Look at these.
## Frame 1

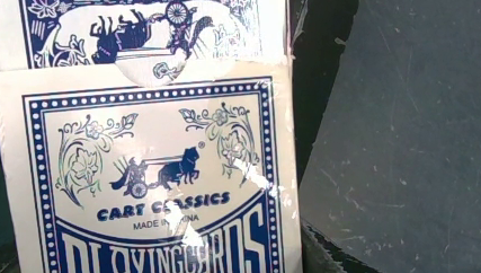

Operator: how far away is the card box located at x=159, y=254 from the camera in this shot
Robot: Approximately 10.4 centimetres.
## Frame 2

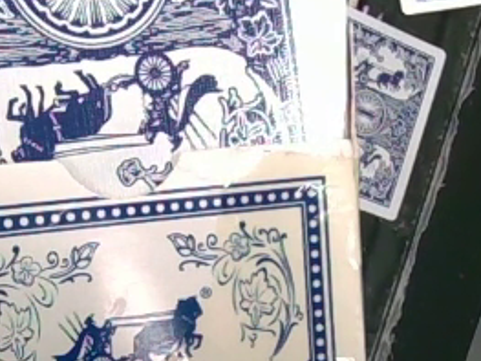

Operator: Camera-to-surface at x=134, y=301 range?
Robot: I'd say 9.9 centimetres.
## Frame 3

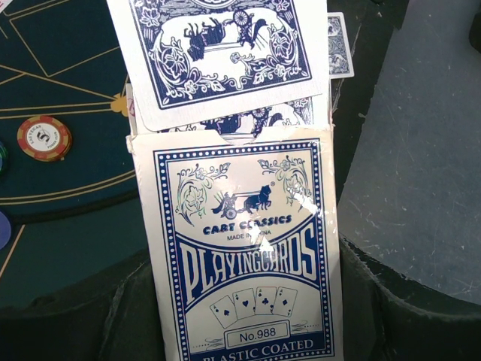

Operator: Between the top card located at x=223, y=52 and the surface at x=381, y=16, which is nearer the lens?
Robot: I'd say the top card located at x=223, y=52.
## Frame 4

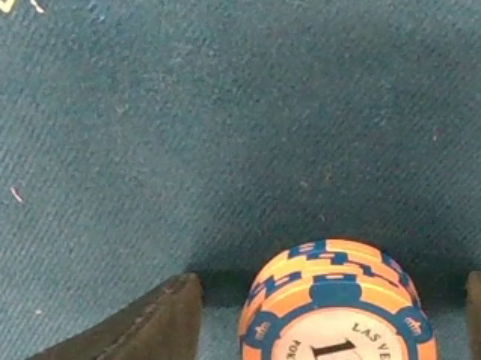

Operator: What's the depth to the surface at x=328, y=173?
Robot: Maybe 13.5 centimetres.
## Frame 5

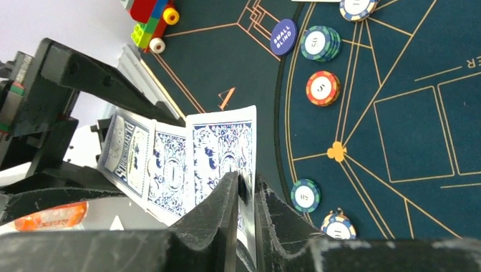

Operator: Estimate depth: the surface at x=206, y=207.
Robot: That's 9.7 centimetres.
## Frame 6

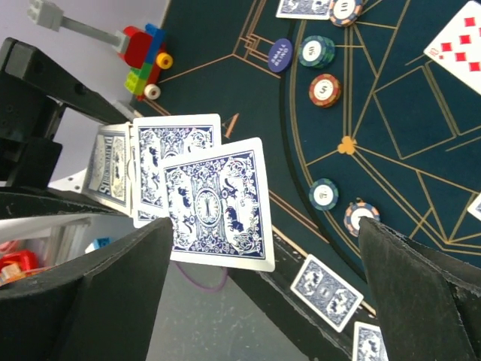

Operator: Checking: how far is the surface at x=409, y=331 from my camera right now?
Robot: About 9.3 centimetres from the camera.
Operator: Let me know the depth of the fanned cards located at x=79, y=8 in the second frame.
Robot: 9.9 centimetres or so.
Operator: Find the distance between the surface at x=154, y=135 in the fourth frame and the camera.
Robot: The camera is 13.7 centimetres from the surface at x=154, y=135 in the fourth frame.
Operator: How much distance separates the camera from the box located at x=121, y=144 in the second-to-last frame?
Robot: The camera is 25.5 centimetres from the box located at x=121, y=144 in the second-to-last frame.
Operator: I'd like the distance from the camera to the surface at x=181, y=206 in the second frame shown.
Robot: Estimated at 10.2 centimetres.
